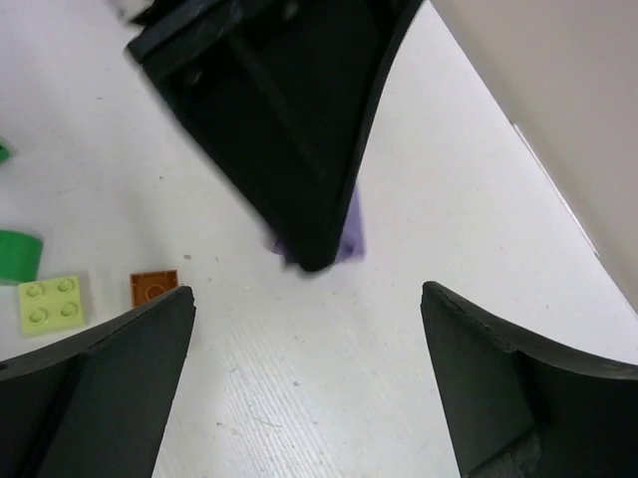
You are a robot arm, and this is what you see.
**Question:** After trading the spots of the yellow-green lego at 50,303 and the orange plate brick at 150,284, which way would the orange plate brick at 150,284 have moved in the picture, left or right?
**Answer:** left

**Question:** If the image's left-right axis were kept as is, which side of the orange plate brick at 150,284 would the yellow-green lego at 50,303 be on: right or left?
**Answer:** left

